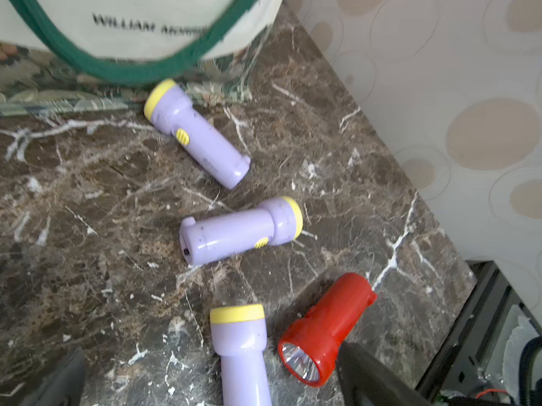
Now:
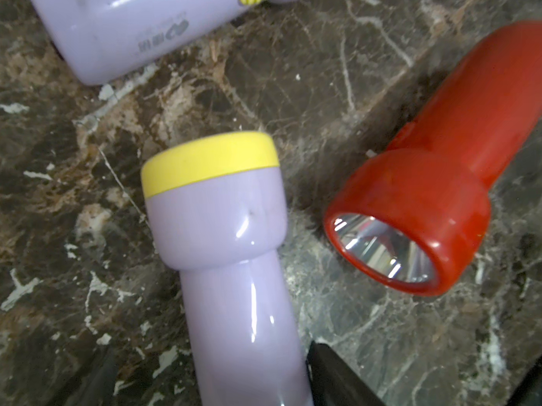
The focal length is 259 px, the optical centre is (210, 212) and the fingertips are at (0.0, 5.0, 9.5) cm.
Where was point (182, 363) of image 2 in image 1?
out of view
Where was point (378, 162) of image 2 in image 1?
[301, 322]
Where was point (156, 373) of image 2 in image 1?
out of view
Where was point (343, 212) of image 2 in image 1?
[286, 342]
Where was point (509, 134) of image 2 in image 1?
[347, 321]
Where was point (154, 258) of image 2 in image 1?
[200, 350]
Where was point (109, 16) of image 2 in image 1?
[212, 246]
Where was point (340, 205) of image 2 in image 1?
[285, 338]
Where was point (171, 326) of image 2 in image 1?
[203, 389]
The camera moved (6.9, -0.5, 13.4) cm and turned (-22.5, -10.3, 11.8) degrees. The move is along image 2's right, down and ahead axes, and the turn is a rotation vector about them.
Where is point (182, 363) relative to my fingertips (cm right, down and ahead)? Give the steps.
Same point in image 1: out of view, so can't triangulate
Depth: about 10.5 cm
Right of the camera: about -1.1 cm
Down from the camera: about 5.7 cm
Offset = (right, down, depth) - fingertips = (-1.1, 5.7, 10.5) - (0.0, 5.0, 9.5) = (-1.1, 0.7, 1.0) cm
Between the fingers? maybe
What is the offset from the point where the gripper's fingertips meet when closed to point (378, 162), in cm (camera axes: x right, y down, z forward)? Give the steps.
Same point in image 1: (301, 322)
Lens distortion: small, but non-square pixels can throw off triangulation
Depth: about 9.5 cm
Right of the camera = (x - centre x) * depth / focal length = (378 - 210) * 9.5 / 259 = 6.2 cm
Down from the camera = (y - centre y) * depth / focal length = (162 - 212) * 9.5 / 259 = -1.8 cm
Offset = (right, down, depth) - fingertips = (6.2, -1.8, 9.5) - (0.0, 5.0, 9.5) = (6.2, -6.8, 0.0) cm
Between the fingers? no
